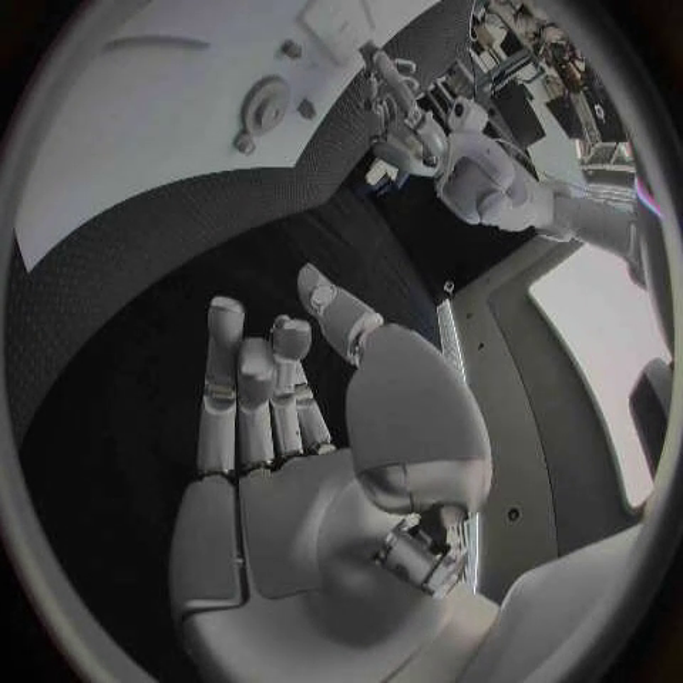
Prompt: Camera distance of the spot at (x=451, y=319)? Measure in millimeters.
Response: approx. 2659 millimeters

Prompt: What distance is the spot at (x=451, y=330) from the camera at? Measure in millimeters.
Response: approx. 2569 millimeters

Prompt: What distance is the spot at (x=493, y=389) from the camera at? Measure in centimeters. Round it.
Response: approx. 172 centimeters

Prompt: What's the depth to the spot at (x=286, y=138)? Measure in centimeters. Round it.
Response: approx. 22 centimeters

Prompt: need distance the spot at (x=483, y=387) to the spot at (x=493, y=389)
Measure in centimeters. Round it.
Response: approx. 14 centimeters

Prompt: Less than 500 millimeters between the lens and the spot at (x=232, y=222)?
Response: yes

